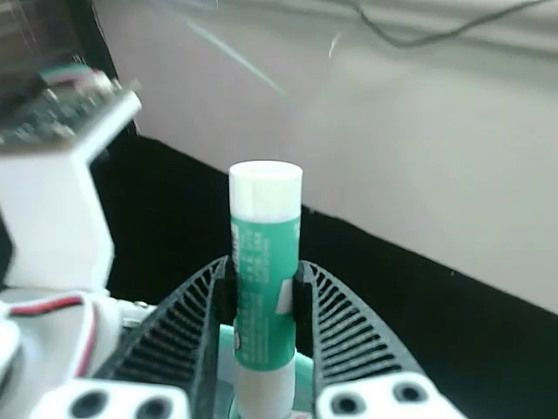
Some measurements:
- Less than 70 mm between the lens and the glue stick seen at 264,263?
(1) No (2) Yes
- (1) No
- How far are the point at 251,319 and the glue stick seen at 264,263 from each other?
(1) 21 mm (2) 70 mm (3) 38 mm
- (1) 21 mm
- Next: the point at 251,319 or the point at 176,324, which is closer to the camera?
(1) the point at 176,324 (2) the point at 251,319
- (1) the point at 176,324
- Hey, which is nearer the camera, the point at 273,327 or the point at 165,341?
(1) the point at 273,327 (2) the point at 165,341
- (2) the point at 165,341
